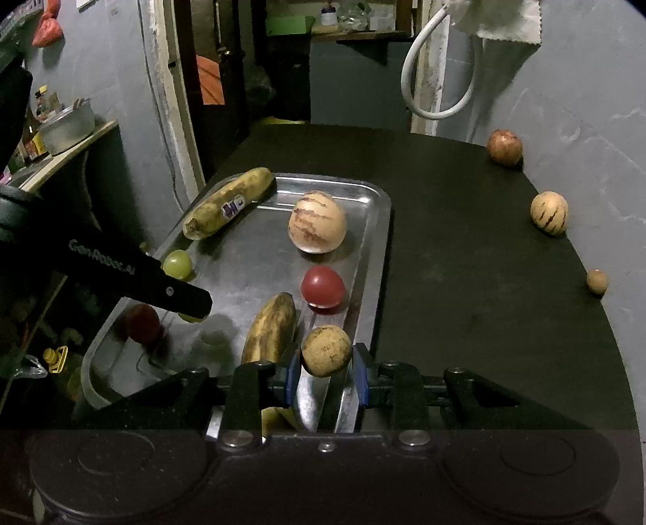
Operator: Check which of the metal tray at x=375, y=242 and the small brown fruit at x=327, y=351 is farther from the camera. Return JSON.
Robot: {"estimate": "metal tray"}
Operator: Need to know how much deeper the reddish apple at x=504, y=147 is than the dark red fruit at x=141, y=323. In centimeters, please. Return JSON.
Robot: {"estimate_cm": 19.8}
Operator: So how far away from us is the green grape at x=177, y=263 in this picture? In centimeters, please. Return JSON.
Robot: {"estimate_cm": 23.8}
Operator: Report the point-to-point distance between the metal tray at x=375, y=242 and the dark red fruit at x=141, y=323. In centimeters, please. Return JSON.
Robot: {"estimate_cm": 20.1}
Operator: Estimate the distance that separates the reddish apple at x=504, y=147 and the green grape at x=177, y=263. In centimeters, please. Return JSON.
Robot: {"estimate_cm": 47.9}
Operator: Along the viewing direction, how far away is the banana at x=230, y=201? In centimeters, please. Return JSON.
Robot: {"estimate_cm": 29.1}
